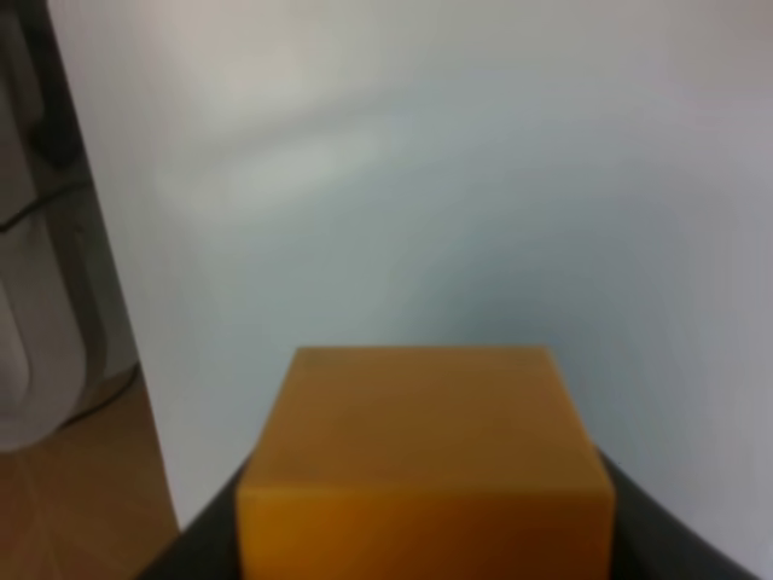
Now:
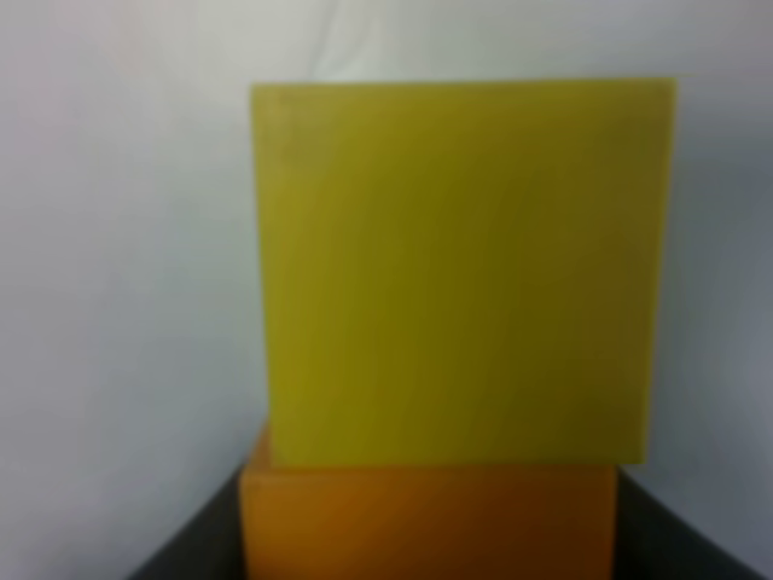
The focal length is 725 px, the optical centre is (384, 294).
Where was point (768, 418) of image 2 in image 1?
out of view
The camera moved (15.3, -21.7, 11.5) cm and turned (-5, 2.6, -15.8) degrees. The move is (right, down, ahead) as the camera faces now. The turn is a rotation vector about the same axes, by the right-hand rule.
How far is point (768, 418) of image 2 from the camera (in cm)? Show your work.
In image 1: out of view, so can't triangulate
Estimated depth: about 13.4 cm
